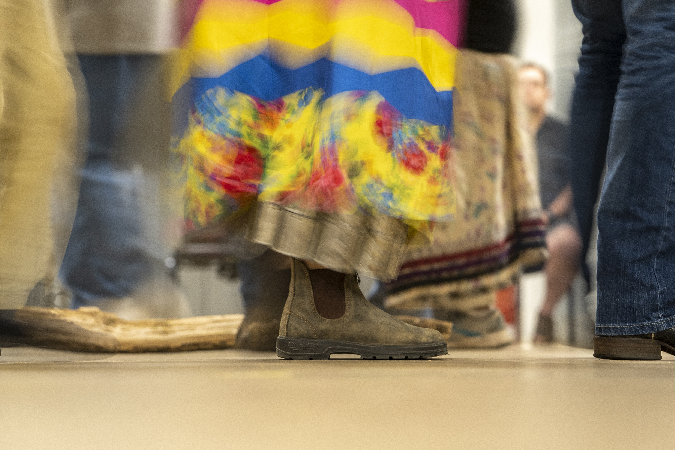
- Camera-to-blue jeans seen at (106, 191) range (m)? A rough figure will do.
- The range from the camera to the blue jeans seen at (106, 191) is 1.9 m.
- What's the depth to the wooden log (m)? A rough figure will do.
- The distance from the camera to the wooden log is 1.5 m.
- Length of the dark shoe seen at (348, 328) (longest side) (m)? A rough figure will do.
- Tip to tip, the dark shoe seen at (348, 328) measures about 0.3 m.
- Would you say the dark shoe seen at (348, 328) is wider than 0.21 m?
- no
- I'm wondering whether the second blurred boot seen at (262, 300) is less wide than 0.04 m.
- no
